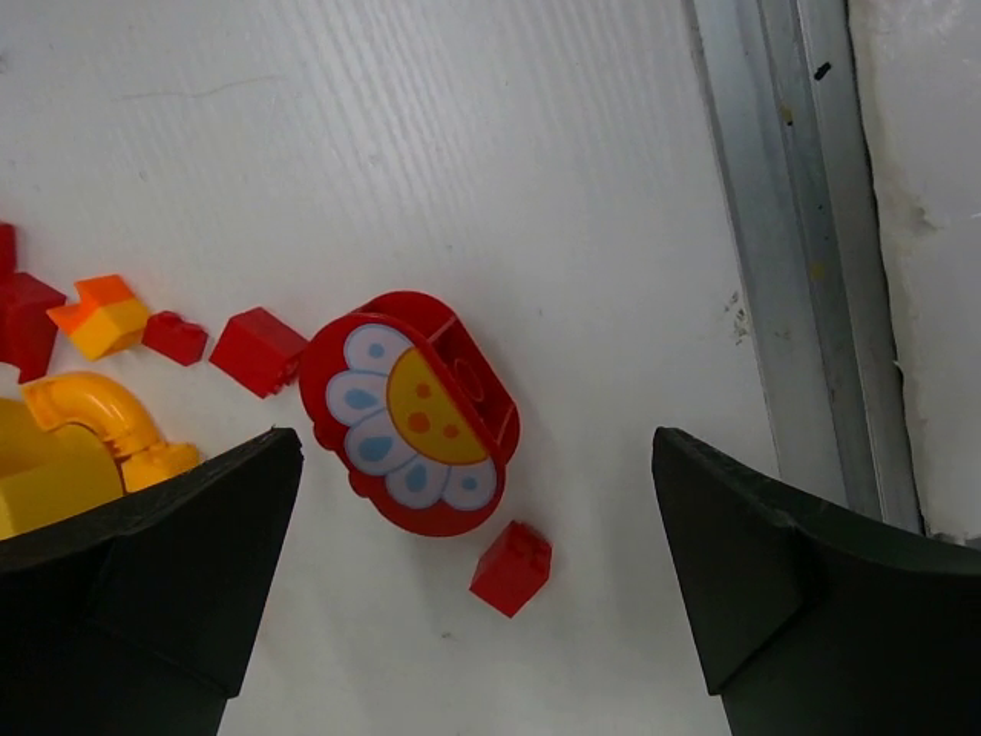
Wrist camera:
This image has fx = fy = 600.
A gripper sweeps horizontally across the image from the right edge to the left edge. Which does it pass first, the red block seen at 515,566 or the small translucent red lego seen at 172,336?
the red block
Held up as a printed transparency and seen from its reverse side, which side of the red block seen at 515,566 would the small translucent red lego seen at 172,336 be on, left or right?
right
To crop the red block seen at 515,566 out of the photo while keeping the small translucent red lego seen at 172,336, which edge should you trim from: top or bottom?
bottom
